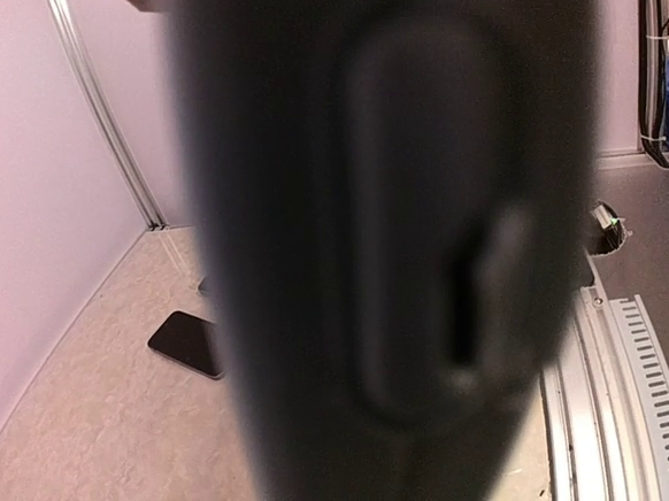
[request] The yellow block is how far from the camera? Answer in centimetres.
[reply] I don't see any yellow block in this image.
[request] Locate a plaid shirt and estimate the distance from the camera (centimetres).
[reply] I'd need a view that shows the plaid shirt, and this one doesn't.
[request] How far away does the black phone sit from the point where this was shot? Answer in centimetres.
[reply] 48 cm.
